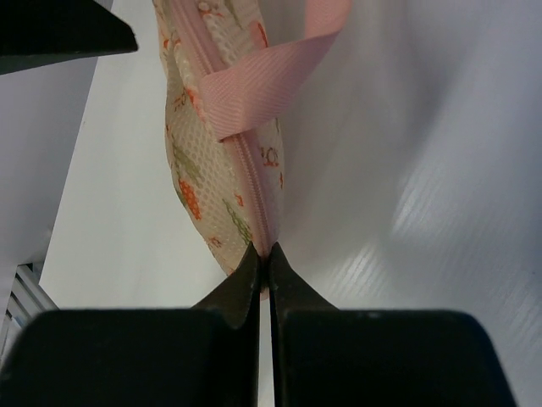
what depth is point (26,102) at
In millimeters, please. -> 361
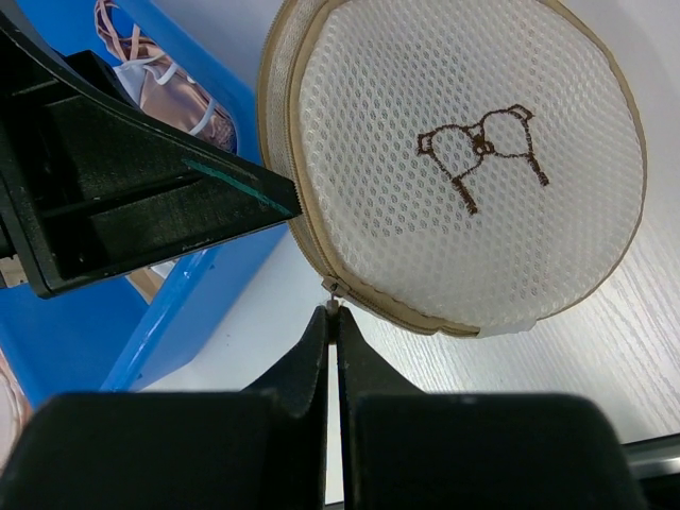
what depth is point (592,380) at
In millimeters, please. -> 255
